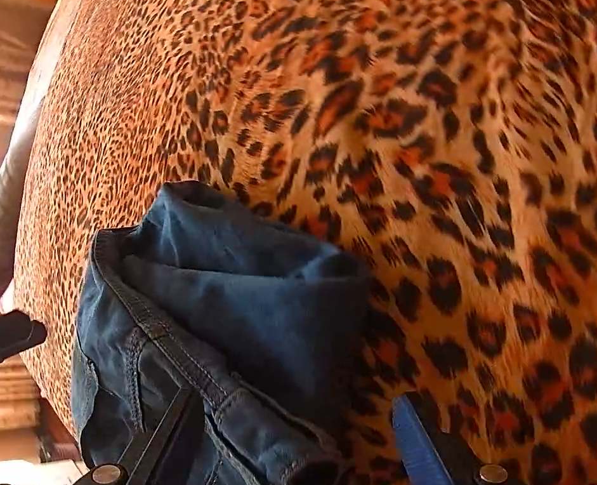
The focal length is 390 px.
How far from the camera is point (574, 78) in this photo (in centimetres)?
10.1

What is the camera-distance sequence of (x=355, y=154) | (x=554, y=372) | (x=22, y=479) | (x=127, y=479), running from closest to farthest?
1. (x=127, y=479)
2. (x=554, y=372)
3. (x=355, y=154)
4. (x=22, y=479)

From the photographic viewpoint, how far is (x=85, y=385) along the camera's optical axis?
18.6 cm

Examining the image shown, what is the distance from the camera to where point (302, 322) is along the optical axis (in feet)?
0.440

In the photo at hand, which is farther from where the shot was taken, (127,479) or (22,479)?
(22,479)

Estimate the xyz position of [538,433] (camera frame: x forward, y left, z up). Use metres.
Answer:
(0.095, -0.077, -0.057)

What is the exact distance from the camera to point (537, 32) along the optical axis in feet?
0.362

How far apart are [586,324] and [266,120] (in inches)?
6.83

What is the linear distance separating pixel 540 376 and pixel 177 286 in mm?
151

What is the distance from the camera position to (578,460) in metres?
0.083

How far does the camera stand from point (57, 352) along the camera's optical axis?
1.340 ft

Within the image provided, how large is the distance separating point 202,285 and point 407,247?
0.086 metres

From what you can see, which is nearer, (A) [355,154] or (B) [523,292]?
(B) [523,292]

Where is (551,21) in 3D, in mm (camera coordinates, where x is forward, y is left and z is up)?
(107, -94, 87)

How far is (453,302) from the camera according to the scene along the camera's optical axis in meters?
0.124

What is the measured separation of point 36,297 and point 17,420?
3.247 m

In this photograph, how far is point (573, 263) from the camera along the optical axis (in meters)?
0.099

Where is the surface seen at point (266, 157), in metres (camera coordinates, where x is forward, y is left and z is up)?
(0.196, 0.016, 0.044)

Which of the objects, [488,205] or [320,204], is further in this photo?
[320,204]

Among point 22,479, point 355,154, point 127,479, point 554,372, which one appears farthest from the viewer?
point 22,479

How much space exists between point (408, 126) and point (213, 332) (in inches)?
4.56

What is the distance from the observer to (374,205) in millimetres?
151

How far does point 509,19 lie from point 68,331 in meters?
0.463
